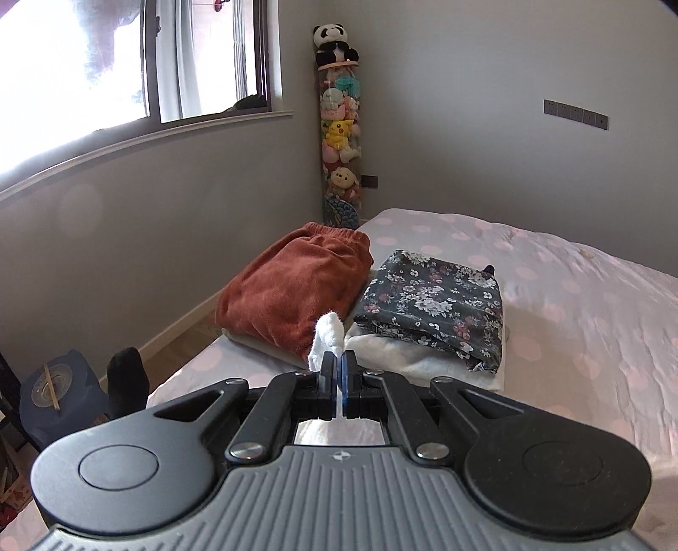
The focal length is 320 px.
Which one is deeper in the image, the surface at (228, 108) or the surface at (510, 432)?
The surface at (228, 108)

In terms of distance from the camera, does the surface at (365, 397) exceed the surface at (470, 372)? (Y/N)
N

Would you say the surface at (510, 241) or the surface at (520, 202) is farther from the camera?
The surface at (520, 202)

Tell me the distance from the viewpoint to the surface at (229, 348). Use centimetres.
62.4 centimeters

